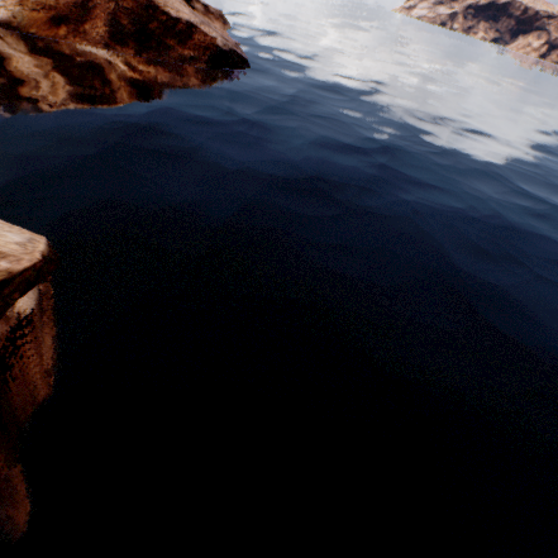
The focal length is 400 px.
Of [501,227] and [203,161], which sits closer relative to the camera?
[203,161]

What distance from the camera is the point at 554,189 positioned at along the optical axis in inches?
1073

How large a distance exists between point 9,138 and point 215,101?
12689mm

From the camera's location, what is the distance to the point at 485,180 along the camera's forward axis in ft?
83.8

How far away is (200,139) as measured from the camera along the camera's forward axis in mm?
20839

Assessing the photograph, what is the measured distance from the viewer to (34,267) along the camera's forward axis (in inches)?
342

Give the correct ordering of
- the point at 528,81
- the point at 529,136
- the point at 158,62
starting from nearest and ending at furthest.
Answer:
1. the point at 158,62
2. the point at 529,136
3. the point at 528,81

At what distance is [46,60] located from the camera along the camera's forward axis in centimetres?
2478

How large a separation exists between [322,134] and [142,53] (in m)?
15.6

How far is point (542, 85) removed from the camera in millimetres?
71327

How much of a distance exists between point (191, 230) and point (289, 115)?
52.0ft

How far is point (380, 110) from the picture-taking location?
32997 mm

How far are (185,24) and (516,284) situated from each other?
95.7ft

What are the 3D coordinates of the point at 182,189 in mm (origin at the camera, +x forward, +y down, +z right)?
(16739, -3743, -3958)

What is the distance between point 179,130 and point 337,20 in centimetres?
7304

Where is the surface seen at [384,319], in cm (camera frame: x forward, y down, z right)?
(1314, 130, 343)

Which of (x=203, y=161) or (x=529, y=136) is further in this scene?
(x=529, y=136)

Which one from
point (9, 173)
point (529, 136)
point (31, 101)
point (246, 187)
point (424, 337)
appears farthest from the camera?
point (529, 136)

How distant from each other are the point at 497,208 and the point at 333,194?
10211mm

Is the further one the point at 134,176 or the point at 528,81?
the point at 528,81

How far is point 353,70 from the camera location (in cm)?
4344

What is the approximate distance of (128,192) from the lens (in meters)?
15.7

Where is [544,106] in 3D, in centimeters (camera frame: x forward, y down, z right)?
(5314, -2354, 3628)
